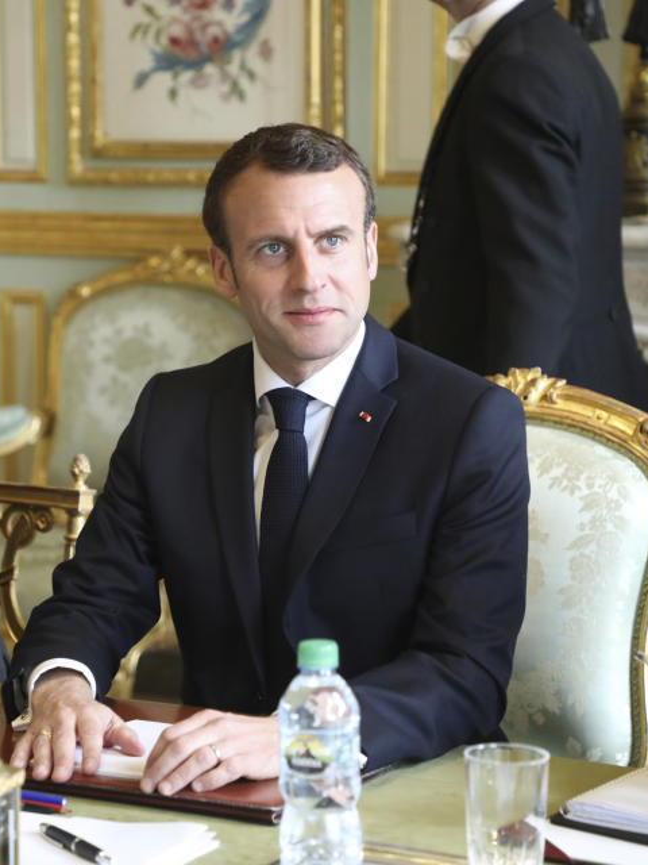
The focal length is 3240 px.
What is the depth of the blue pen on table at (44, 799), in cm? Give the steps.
Endpoints: (21, 797), (66, 806)
Real span ≈ 4.0 cm
Apparent span = √((66 − 21)² + (806 − 797)²) = 46 px
Depth = focal length × real span / apparent span = 3240 × 4.0 / 46 = 281.7 cm
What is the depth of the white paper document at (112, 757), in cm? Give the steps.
Endpoints: (76, 768), (171, 724)
Real span ≈ 9.4 cm
Apparent span = √((171 − 76)² + (768 − 724)²) = 105 px
Depth = focal length × real span / apparent span = 3240 × 9.4 / 105 = 290.1 cm
